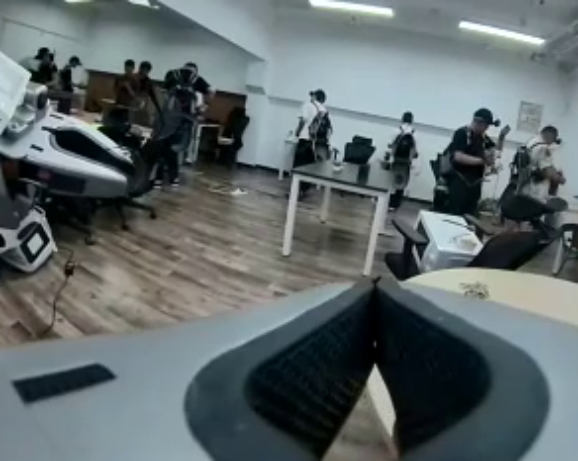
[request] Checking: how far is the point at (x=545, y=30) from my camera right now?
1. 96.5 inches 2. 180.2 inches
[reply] 1. 96.5 inches
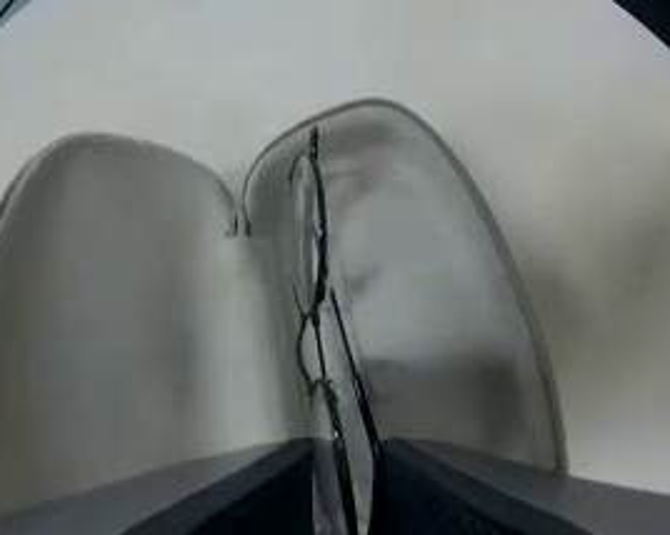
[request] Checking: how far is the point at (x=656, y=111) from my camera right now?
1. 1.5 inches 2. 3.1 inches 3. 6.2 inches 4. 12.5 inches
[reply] 3. 6.2 inches
